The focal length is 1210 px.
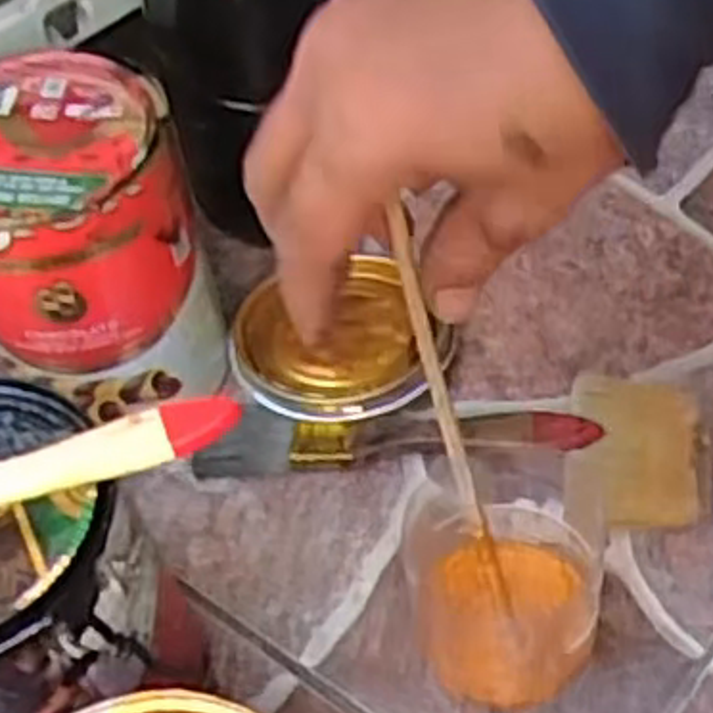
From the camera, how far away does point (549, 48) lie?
25.7cm

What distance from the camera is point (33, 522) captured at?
369mm

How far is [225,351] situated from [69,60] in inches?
5.65

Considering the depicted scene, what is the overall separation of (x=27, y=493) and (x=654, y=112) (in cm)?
21.3

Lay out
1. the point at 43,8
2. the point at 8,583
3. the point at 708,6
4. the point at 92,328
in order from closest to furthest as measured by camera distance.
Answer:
the point at 708,6 < the point at 8,583 < the point at 92,328 < the point at 43,8

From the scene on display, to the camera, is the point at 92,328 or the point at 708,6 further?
the point at 92,328

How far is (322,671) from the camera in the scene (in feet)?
1.54

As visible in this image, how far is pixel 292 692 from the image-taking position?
0.47 meters

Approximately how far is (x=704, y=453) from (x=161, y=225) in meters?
0.23

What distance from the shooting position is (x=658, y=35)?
0.844ft

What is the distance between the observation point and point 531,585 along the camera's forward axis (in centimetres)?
45.9

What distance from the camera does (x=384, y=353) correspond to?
0.54 meters

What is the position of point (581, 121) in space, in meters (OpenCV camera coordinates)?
(0.050, -0.052, 0.264)

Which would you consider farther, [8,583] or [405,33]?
[8,583]

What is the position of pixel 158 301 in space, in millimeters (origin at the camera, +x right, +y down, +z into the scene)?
(-80, -22, 491)

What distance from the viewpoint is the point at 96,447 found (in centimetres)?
36.4

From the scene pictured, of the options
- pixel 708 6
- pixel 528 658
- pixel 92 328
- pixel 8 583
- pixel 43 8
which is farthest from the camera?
pixel 43 8

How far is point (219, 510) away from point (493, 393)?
0.432 feet

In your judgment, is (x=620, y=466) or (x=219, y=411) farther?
(x=620, y=466)

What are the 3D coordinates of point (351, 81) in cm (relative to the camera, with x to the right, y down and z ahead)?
(-0.1, -6.2, 27.6)

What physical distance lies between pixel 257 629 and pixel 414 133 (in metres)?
0.27

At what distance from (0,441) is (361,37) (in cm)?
19.0

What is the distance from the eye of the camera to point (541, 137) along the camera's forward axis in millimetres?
267
